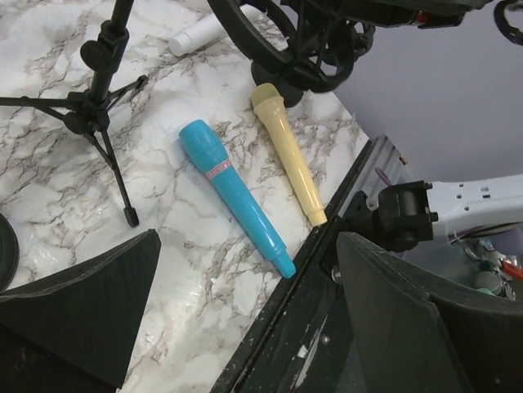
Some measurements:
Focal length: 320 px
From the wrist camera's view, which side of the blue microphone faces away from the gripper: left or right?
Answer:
Left.
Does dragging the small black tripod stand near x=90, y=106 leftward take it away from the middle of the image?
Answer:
Yes.
